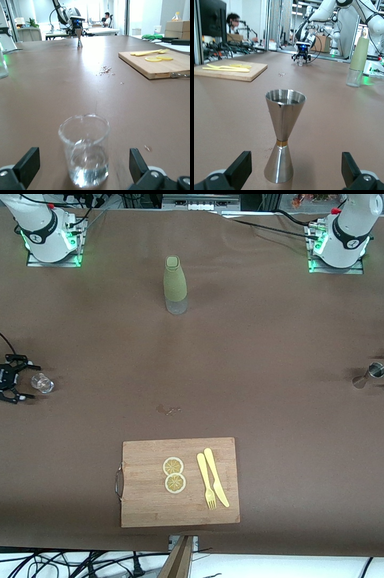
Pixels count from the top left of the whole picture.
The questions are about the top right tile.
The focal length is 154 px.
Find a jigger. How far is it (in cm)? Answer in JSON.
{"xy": [284, 135], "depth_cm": 18.2}
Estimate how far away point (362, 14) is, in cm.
104.7
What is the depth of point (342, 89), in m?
0.684
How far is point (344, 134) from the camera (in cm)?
33.4
